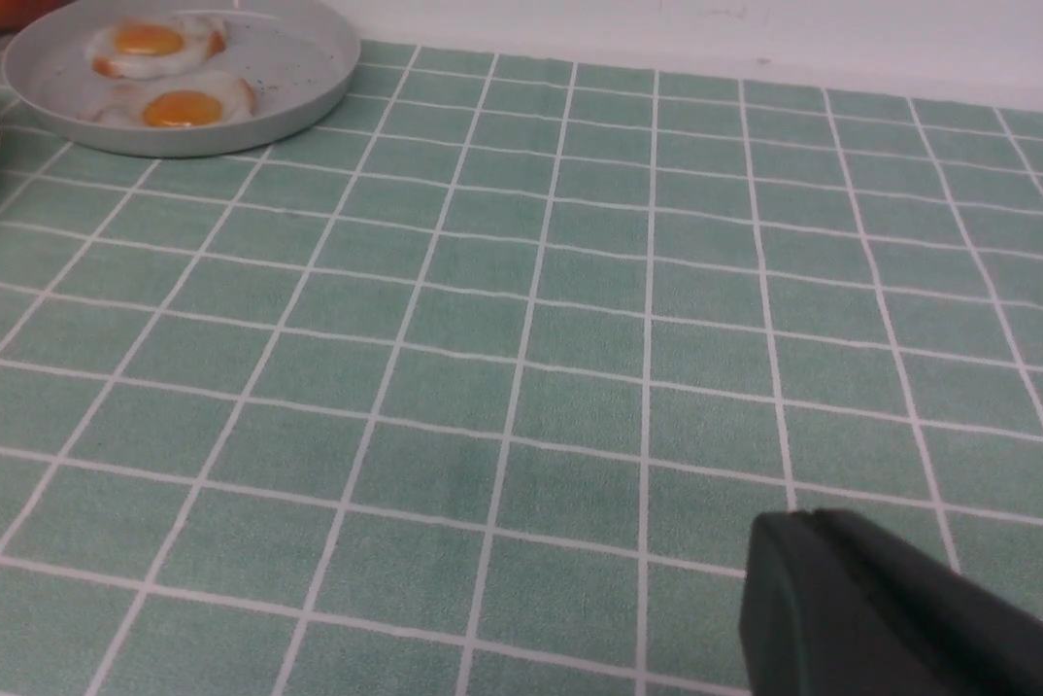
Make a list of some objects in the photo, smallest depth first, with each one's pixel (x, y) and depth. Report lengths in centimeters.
- fried egg: [208, 97]; 46.4 cm
- fried egg: [156, 47]; 50.6 cm
- gray plate: [300, 57]; 52.0 cm

